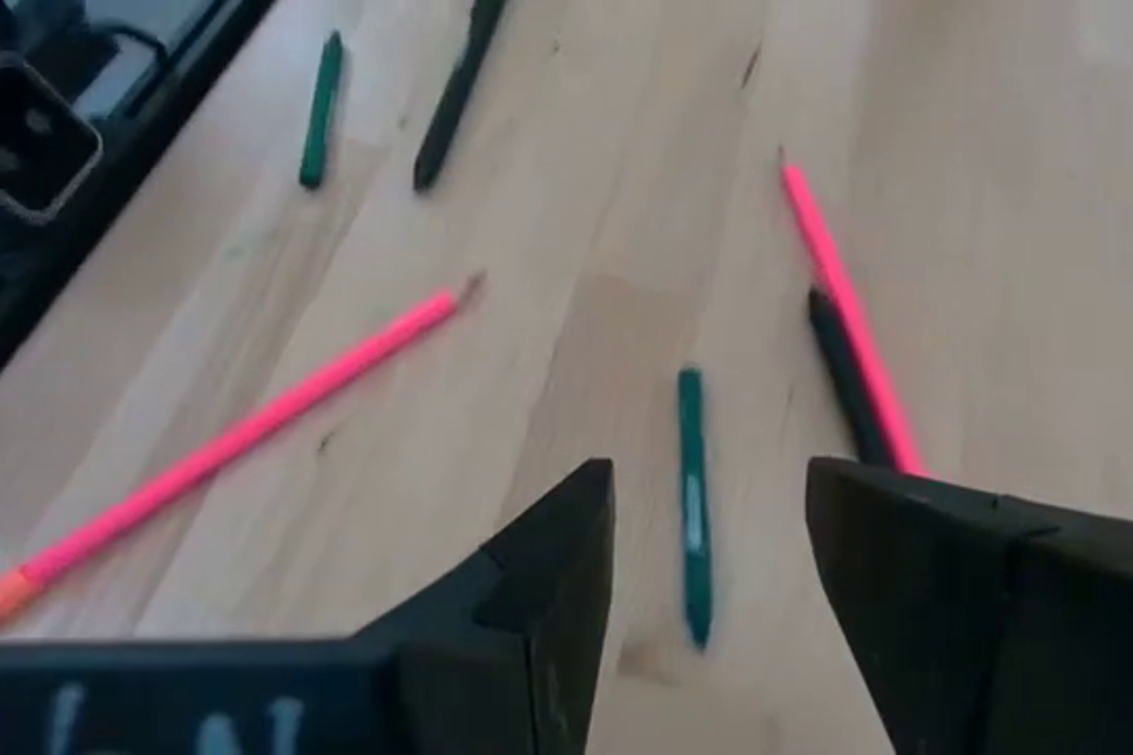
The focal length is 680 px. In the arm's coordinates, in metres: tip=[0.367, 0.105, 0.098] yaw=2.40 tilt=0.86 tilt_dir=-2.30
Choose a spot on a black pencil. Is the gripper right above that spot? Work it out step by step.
Black pencil: pixel (462, 72)
Spot straight below the gripper: (704, 609)
Offset right in the image: about -0.101 m
Offset up in the image: about 0.222 m
Image right, in the arm's axes = (cos(yaw), sin(yaw)) = (cos(2.40), sin(2.40)) = (-0.737, 0.675)
Image up, in the arm's axes = (-sin(yaw), cos(yaw)) = (-0.675, -0.737)
Move = offset right * image right + offset up * image up = -0.101 * (-0.737, 0.675) + 0.222 * (-0.675, -0.737) = (-0.075, -0.232) m
New position = tip + move = (0.367, 0.105) + (-0.075, -0.232) = (0.292, -0.127) m
Length of the move = sqrt((-0.075)^2 + (-0.232)^2) = 0.244 m
Lined up (within 0.02 m)? 0.244 >= 0.02, so no
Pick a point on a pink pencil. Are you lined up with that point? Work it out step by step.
Pink pencil: pixel (424, 317)
Spot straight below the gripper: (704, 609)
Offset right in the image: about -0.098 m
Offset up in the image: about 0.098 m
Image right, in the arm's axes = (cos(yaw), sin(yaw)) = (cos(2.40), sin(2.40)) = (-0.737, 0.675)
Image up, in the arm's axes = (-sin(yaw), cos(yaw)) = (-0.675, -0.737)
Move = offset right * image right + offset up * image up = -0.098 * (-0.737, 0.675) + 0.098 * (-0.675, -0.737) = (0.006, -0.138) m
New position = tip + move = (0.367, 0.105) + (0.006, -0.138) = (0.373, -0.033) m
Length of the move = sqrt(0.006^2 + (-0.138)^2) = 0.138 m
Lined up (within 0.02 m)? 0.138 >= 0.02, so no
